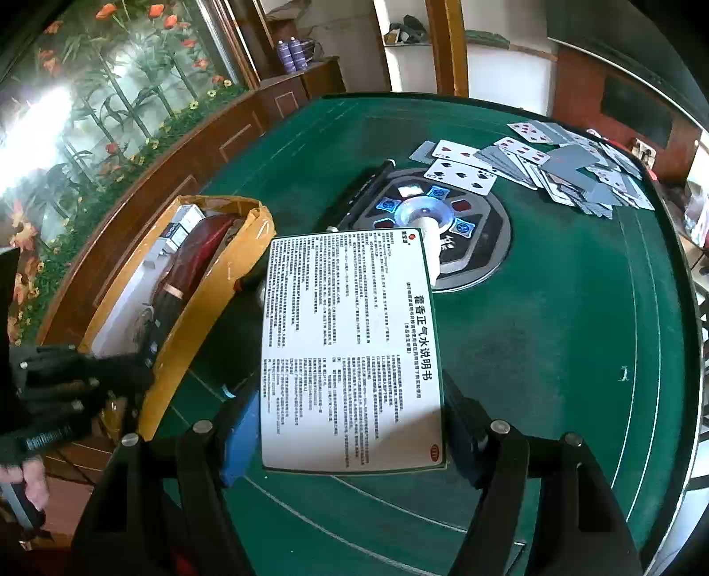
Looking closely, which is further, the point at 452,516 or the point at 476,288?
the point at 476,288

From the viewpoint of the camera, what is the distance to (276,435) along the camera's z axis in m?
0.091

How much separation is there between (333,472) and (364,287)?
7.3cm

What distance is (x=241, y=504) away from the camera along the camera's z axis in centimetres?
17.2

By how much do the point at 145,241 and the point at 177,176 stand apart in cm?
79.1

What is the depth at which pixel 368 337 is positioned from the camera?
10.2cm

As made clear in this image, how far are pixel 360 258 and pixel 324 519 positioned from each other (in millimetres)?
192

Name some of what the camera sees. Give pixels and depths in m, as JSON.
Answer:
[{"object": "green table", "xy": [554, 332], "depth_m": 0.191}, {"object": "white leaflet box", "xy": [350, 355], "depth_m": 0.101}]

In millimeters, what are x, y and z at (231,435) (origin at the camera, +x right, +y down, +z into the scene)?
(-38, 43, 72)

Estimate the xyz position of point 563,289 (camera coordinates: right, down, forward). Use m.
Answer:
(0.207, -0.010, 0.207)

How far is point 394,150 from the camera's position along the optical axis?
0.371 metres

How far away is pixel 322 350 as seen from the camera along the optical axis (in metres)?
0.102

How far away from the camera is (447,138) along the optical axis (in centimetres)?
36.8

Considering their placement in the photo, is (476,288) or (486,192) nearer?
(476,288)

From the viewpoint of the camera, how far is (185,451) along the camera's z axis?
2.38 inches

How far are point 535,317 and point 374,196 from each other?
22.6cm

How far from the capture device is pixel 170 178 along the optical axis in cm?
85.9

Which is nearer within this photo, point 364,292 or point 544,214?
point 364,292
